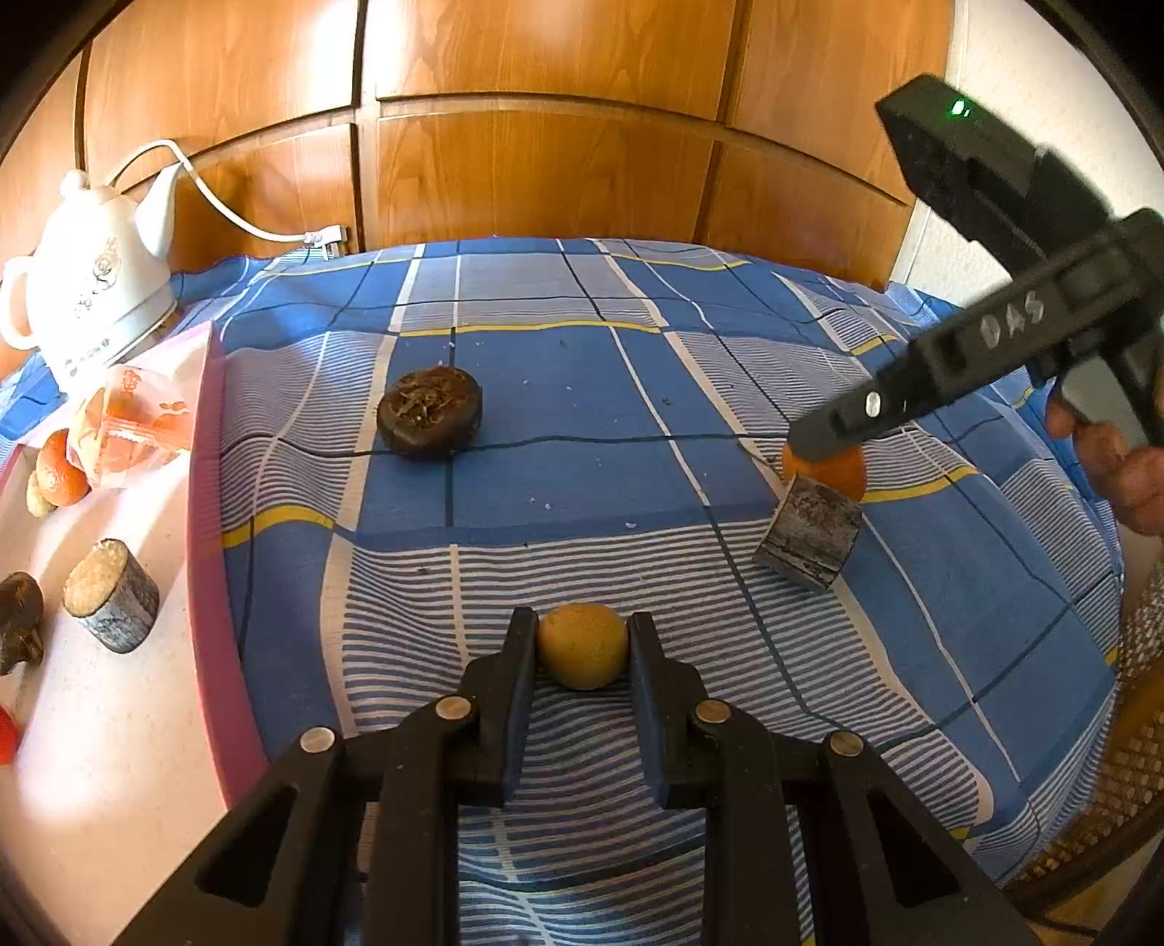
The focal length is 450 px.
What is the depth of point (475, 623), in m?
0.125
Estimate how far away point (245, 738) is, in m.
0.076
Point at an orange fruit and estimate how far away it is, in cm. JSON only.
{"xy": [842, 471], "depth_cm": 15.2}
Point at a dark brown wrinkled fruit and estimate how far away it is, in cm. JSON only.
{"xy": [430, 412], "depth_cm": 16.0}
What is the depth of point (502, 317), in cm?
26.2
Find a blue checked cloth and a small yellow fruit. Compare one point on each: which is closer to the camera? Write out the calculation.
Blue checked cloth: pixel (632, 369), depth ≈ 23.4 cm
Small yellow fruit: pixel (583, 645), depth ≈ 10.6 cm
Compare the depths: 10.6 < 23.4
Answer: small yellow fruit
